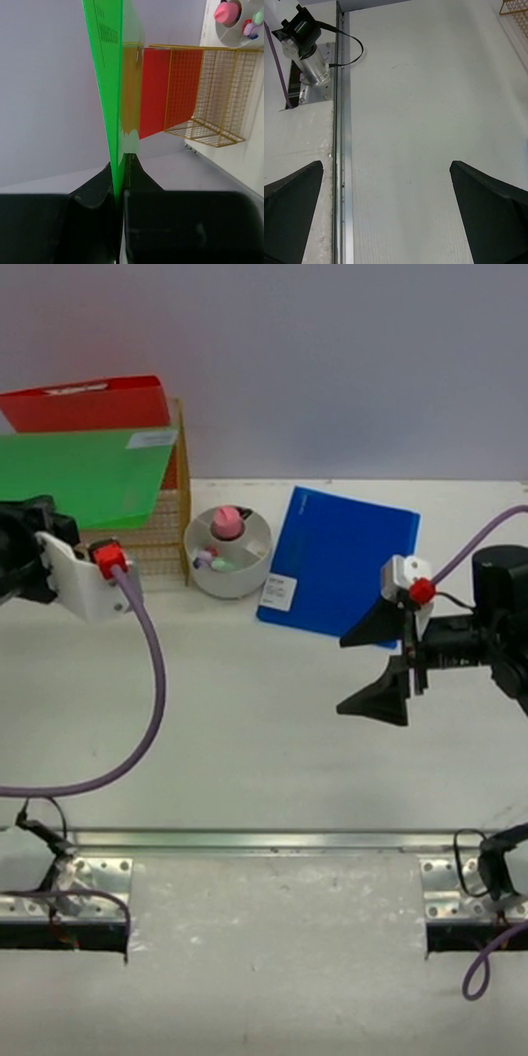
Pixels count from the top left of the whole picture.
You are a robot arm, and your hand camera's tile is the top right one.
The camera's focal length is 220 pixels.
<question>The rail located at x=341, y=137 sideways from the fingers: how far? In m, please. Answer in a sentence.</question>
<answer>The lateral shift required before the jaws line up with the rail located at x=341, y=137 is 0.102 metres to the left.</answer>
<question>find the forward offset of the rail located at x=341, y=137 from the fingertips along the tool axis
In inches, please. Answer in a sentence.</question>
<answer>Only counting the approach direction, the rail located at x=341, y=137 is forward of the fingertip plane by 9.2 inches.</answer>
